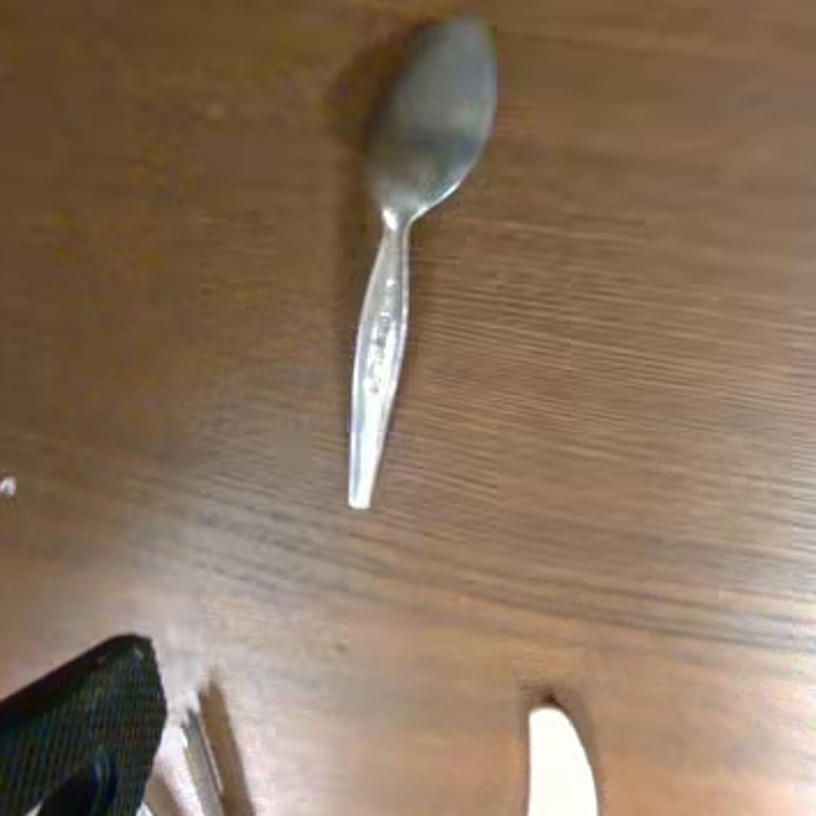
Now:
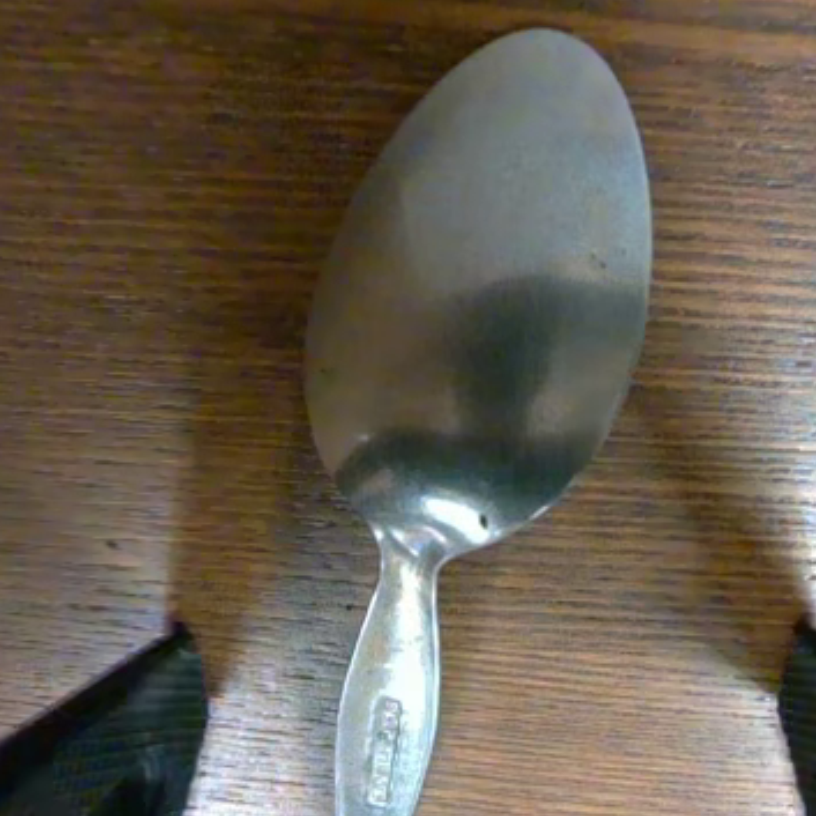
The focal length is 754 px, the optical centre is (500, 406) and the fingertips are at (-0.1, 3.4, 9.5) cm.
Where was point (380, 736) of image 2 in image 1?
[377, 343]
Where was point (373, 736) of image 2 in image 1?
[374, 344]
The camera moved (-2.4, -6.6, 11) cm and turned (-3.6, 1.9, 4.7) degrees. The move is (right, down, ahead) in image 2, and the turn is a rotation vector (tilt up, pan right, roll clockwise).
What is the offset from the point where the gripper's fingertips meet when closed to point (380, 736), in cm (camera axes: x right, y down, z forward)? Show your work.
In image 1: (377, 343)
Lens distortion: small
Without the rotation = (377, 343) rotated by (3.6, -1.9, -4.7) degrees = (343, 306)
Disparity in y = 306 - 736 = -430 px
Pixels from centre = 306 - 406 = -100 px
Depth = (focal length * move down - pixels from centre * move ahead) / disparity = (754 * (-6.6) - (-100) * 11) / (-430) = (-4976.4 - (-1100)) / (-430) = -3876.4 / (-430) = 9.0 cm
Right of the camera = (x - centre x) * depth / focal length = (380 - 500) * 9.0 / 754 = -1.4 cm
Down from the camera = (y - centre y) * depth / focal length = (736 - 406) * 9.0 / 754 = 3.9 cm
Offset = (right, down, depth) - fingertips = (-1.4, 3.9, 9.0) - (-0.1, 3.4, 9.5) = (-1.3, 0.5, -0.5) cm
Is that point where the fingertips would close? yes
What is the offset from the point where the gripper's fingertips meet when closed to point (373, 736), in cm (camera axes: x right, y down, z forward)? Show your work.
In image 1: (374, 344)
Lens distortion: small
Without the rotation = (374, 344) rotated by (3.6, -1.9, -4.7) degrees = (341, 307)
Disparity in y = 307 - 736 = -429 px
Pixels from centre = 307 - 406 = -99 px
Depth = (focal length * move down - pixels from centre * move ahead) / disparity = (754 * (-6.6) - (-99) * 11) / (-429) = (-4976.4 - (-1089)) / (-429) = -3887.4 / (-429) = 9.1 cm
Right of the camera = (x - centre x) * depth / focal length = (373 - 500) * 9.1 / 754 = -1.5 cm
Down from the camera = (y - centre y) * depth / focal length = (736 - 406) * 9.1 / 754 = 4.0 cm
Offset = (right, down, depth) - fingertips = (-1.5, 4.0, 9.1) - (-0.1, 3.4, 9.5) = (-1.4, 0.6, -0.4) cm
Is that point where the fingertips would close? yes
